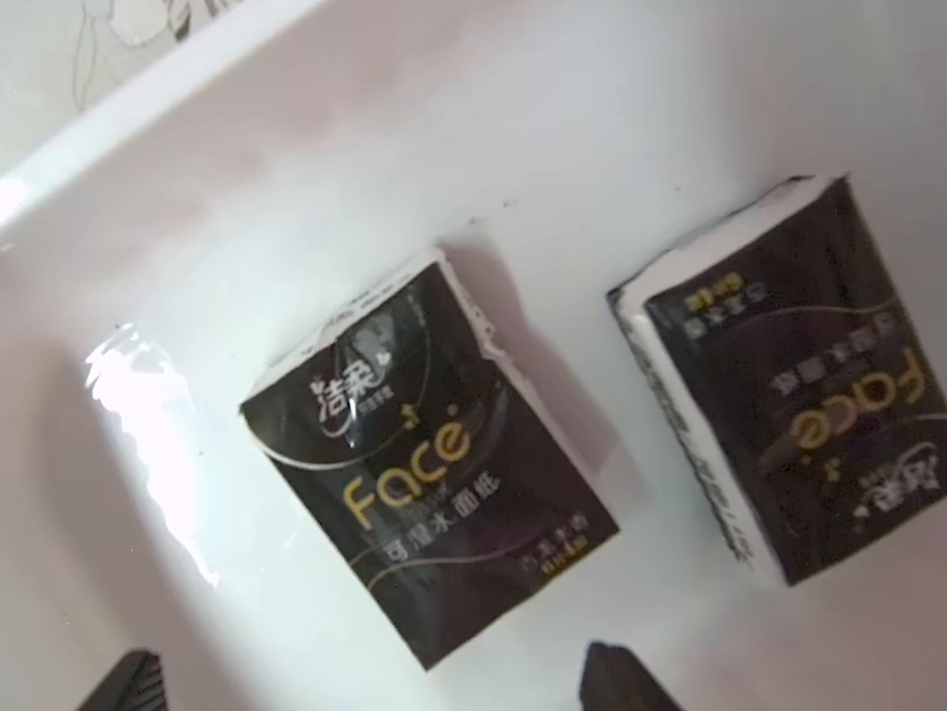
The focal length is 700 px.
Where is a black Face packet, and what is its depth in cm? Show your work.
Position in the image: (397, 421)
Edge pixels: (330, 321), (527, 597)
Span in pixels = √((527 - 330)² + (597 - 321)²) = 339 px
Physical span ≈ 6.4 cm
Distance from the camera = focal length × physical span / span in pixels = 700 × 6.4 / 339 = 13.2 cm
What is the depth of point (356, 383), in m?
0.131
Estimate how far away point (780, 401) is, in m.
0.133
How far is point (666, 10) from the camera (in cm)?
14.8
